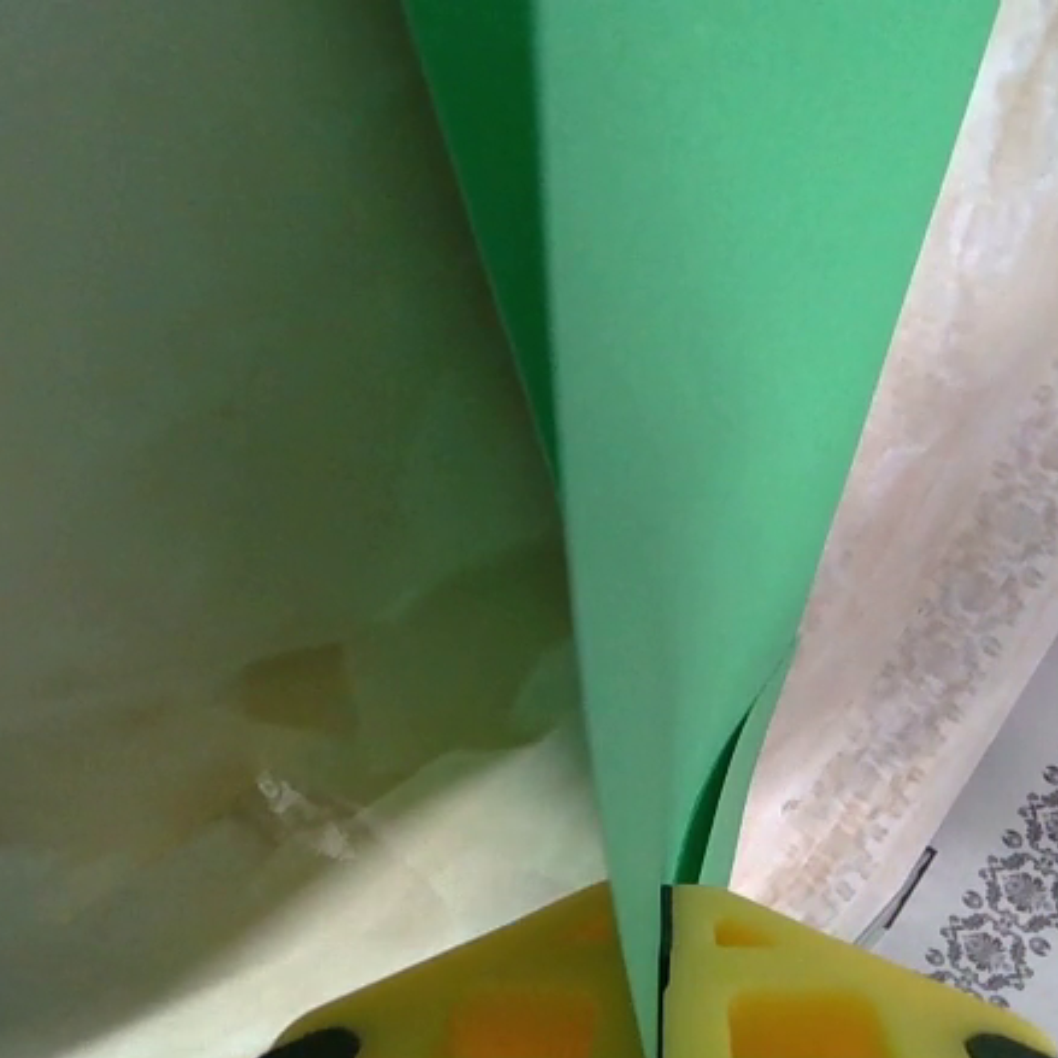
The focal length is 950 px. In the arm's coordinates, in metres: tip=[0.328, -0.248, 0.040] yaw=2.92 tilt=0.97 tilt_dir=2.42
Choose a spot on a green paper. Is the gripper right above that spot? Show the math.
Green paper: at (719, 362)
Spot straight below the gripper: (483, 791)
Offset right in the picture ≈ 0.030 m
Offset up in the picture ≈ 0.043 m
Picture right, in the arm's axes = (cos(yaw), sin(yaw)) = (cos(2.92), sin(2.92)) = (-0.976, 0.220)
Picture up, in the arm's axes = (-sin(yaw), cos(yaw)) = (-0.220, -0.976)
Move = offset right × picture right + offset up × picture up = 0.030 × (-0.976, 0.220) + 0.043 × (-0.220, -0.976) = (-0.039, -0.035) m
New position = tip + move = (0.328, -0.248) + (-0.039, -0.035) = (0.289, -0.283) m
Distance to move = √((-0.039)² + (-0.035)²) = 0.052 m
Lined up (within 0.02 m)? 0.052 ≥ 0.02, so no
